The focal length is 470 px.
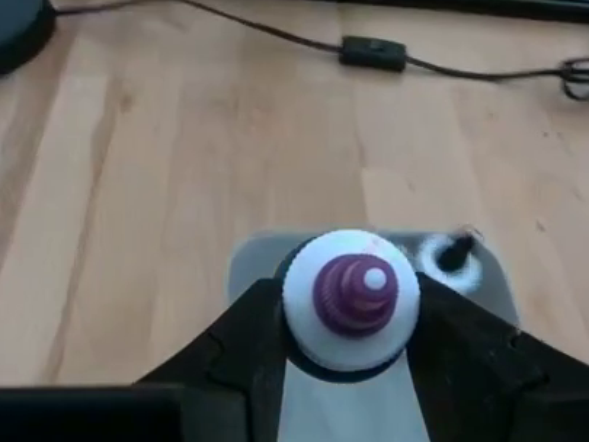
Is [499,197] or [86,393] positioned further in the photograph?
[499,197]

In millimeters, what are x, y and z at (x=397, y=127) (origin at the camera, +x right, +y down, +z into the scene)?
(85, -77, 385)

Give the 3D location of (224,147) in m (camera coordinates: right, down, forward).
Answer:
(-0.052, -0.055, 0.353)

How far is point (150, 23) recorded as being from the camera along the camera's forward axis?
41.5 centimetres

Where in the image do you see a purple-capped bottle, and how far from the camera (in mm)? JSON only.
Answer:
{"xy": [351, 295], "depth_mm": 81}

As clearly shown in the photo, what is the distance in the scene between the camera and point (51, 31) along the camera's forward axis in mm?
392

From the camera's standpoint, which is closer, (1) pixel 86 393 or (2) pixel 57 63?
(1) pixel 86 393

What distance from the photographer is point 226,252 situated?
309 mm

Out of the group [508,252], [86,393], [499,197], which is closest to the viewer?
[86,393]

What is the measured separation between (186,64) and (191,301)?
0.692 feet

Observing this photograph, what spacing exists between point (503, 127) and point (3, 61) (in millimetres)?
407

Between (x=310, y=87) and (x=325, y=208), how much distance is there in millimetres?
122

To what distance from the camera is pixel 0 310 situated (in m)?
0.274

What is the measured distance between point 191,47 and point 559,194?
1.071 feet

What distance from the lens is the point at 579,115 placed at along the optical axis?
0.419m

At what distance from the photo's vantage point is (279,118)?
375mm

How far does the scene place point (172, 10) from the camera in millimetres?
428

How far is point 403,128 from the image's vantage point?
385mm
